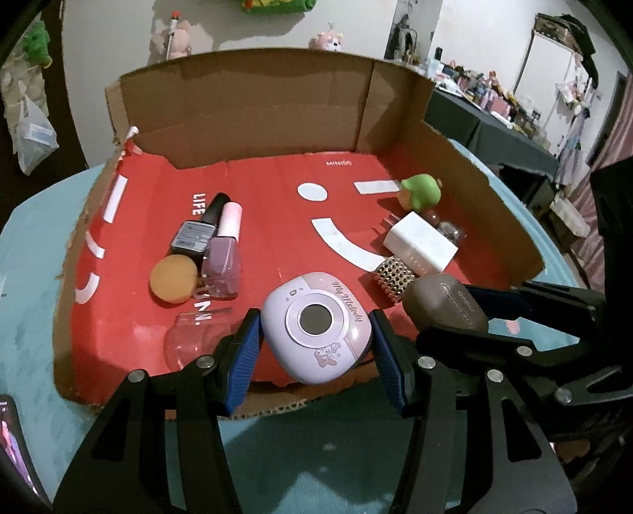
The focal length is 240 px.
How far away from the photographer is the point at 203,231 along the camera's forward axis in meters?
0.18

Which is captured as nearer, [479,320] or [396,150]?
[479,320]

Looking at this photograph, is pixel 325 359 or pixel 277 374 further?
pixel 277 374

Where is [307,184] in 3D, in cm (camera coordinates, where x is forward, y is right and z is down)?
(26.1, -0.8, -7.5)

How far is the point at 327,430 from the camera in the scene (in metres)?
0.12

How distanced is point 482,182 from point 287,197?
20.5cm

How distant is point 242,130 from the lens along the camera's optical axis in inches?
9.71

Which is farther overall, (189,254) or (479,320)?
(189,254)

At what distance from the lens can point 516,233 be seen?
173 millimetres

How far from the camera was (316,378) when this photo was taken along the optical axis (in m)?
0.09

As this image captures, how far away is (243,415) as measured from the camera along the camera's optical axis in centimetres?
9.2

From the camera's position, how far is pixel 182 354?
0.443ft

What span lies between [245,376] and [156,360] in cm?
9.0

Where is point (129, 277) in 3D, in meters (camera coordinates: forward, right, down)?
(0.144, -0.139, 0.019)

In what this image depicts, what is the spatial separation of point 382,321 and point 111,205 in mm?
225

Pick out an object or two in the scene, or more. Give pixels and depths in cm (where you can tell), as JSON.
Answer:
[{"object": "lilac compact", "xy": [317, 328], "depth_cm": 9.9}, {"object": "lilac polish bottle", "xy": [224, 259], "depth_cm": 15.1}, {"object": "dark bottle", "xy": [198, 231], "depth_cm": 17.4}, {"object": "red-lined cardboard box", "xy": [503, 222], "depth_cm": 18.7}, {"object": "teal tabletop", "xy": [36, 277]}, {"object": "orange puff", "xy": [173, 279], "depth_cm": 15.0}]

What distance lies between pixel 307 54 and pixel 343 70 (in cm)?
4.7

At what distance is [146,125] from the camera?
0.19m
